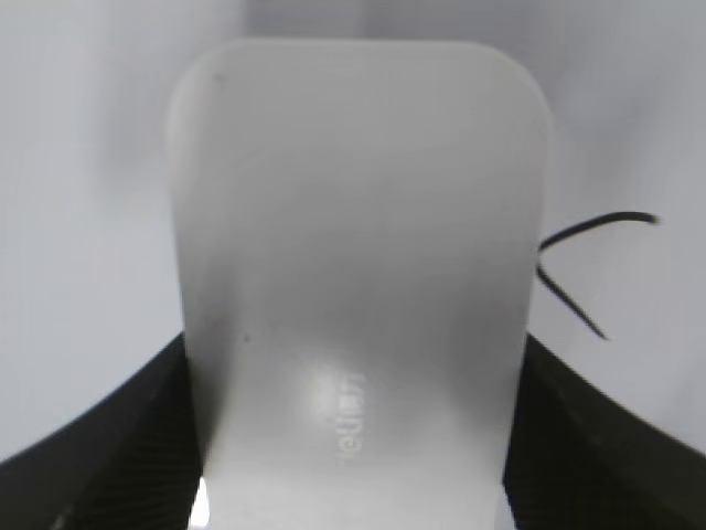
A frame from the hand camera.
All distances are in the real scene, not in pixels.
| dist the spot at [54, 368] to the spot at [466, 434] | 5.7 inches |
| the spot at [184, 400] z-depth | 3.8 inches |
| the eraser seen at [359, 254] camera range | 3.7 inches |
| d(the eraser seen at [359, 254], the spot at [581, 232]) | 4.1 inches |
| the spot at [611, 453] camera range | 2.8 inches |
